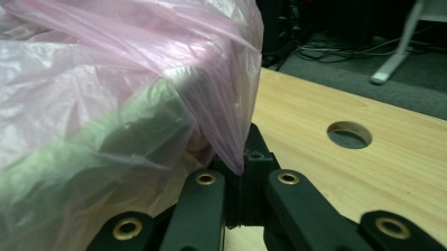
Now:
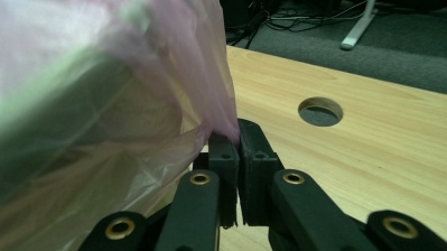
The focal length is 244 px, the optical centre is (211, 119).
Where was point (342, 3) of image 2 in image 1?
[374, 39]
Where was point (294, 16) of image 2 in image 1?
[324, 47]
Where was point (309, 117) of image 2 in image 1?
[338, 139]
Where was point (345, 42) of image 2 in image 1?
[376, 76]
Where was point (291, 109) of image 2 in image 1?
[320, 130]
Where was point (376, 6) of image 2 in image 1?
[411, 44]
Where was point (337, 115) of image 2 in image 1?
[366, 140]
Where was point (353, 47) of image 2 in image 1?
[384, 82]
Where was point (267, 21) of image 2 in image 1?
[296, 51]
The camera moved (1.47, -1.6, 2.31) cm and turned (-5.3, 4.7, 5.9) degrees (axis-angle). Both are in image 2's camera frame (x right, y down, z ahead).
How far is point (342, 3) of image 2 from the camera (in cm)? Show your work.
Same point in image 1: (374, 39)
Lens distortion: small
Corrected for the turn = (374, 39) rotated by (5.3, -4.7, -5.9) degrees = (342, 2)
Disparity in y = 2 - 3 = -1 px, too small to triangulate
Depth ≈ 168.0 cm
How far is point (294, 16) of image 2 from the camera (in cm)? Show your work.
Same point in image 1: (324, 47)
Lens distortion: small
Corrected for the turn = (324, 47) rotated by (5.3, -4.7, -5.9) degrees = (295, 14)
Disparity in y = 14 - 16 = -2 px, too small to triangulate
Depth ≈ 177.6 cm
